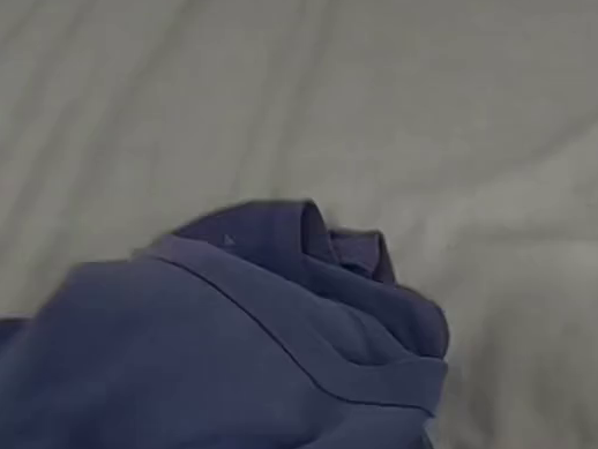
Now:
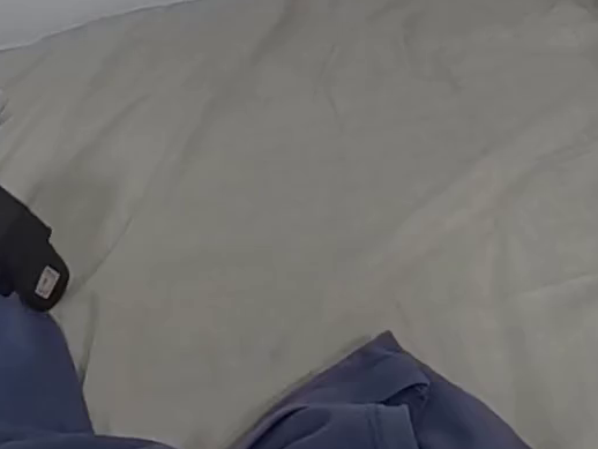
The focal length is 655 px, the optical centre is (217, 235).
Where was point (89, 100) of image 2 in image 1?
out of view
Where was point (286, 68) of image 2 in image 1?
out of view
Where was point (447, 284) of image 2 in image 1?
out of view
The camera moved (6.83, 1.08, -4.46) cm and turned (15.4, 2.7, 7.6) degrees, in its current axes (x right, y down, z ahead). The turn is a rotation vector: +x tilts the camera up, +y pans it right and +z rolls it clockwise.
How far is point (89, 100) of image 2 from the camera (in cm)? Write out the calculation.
Same point in image 1: out of view, so can't triangulate
Depth by eye ≈ 69.3 cm
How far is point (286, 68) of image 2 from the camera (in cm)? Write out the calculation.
Same point in image 1: out of view, so can't triangulate
Depth by eye ≈ 61.6 cm
